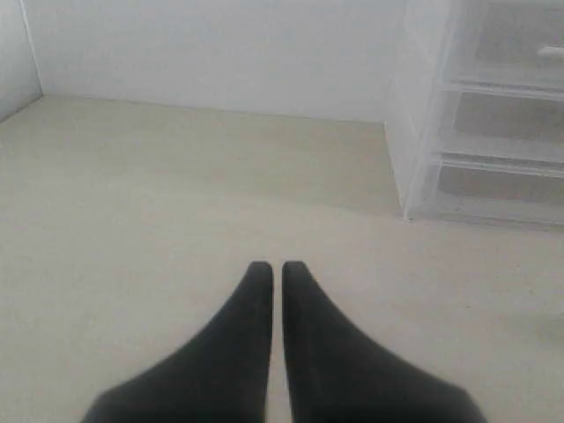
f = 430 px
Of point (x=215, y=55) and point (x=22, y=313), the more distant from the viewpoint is point (x=215, y=55).
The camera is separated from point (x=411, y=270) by 40 cm.
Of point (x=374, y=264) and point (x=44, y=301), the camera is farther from point (x=374, y=264).
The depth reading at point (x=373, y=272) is 40 cm.
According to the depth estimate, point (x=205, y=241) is 42 cm from the camera.
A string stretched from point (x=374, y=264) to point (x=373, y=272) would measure 1 cm.
